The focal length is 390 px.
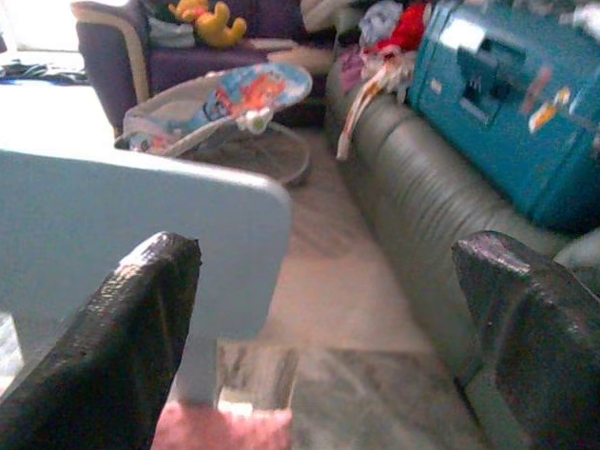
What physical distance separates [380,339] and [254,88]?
939 mm

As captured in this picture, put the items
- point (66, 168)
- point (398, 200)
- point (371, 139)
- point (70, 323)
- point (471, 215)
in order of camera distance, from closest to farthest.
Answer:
point (70, 323)
point (66, 168)
point (471, 215)
point (398, 200)
point (371, 139)

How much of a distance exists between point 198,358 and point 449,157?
2.106 ft

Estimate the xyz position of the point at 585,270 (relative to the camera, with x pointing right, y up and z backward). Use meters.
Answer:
(0.363, -0.058, -0.494)

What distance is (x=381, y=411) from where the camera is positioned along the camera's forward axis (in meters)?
0.813

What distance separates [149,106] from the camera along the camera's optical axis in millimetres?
1311

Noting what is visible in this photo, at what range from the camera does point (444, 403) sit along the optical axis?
2.743ft

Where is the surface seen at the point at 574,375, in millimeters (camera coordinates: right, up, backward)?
(44, -24, -62)

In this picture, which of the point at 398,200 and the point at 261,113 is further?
the point at 261,113

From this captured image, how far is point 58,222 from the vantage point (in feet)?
1.113

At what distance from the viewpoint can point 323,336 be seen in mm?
931

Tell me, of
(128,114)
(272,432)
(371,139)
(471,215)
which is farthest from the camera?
(128,114)

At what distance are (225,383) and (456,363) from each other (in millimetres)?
483

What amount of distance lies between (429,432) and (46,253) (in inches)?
30.26

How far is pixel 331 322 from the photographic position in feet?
3.158

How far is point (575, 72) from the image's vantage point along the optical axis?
1.829 ft

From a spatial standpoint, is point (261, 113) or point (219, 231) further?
point (261, 113)

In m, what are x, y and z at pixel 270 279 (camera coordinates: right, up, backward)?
(-0.026, -0.050, -0.356)

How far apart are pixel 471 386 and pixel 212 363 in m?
0.588

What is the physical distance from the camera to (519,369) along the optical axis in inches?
2.98

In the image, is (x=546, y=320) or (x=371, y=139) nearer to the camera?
(x=546, y=320)

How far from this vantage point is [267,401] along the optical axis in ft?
2.659

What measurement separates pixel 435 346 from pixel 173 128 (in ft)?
3.368
